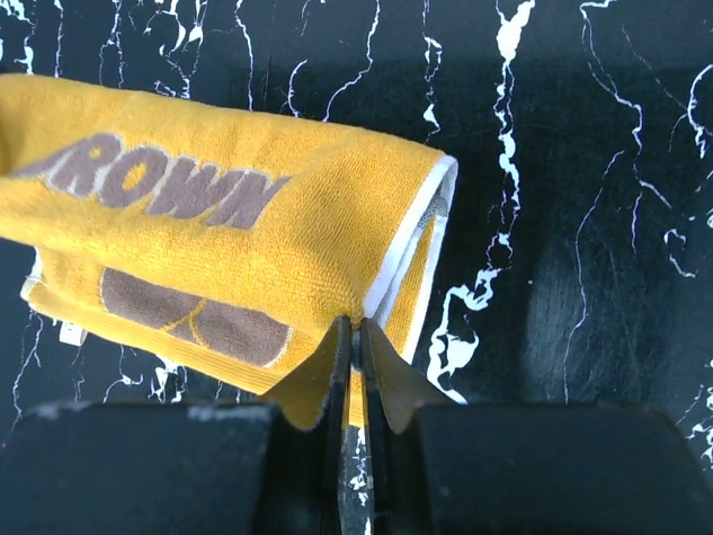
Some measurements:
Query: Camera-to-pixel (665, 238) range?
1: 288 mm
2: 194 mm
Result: 2
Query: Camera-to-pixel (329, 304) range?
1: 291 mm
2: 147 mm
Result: 2
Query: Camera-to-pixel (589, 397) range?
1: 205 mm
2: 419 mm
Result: 1
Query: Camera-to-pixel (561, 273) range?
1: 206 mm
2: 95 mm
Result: 1
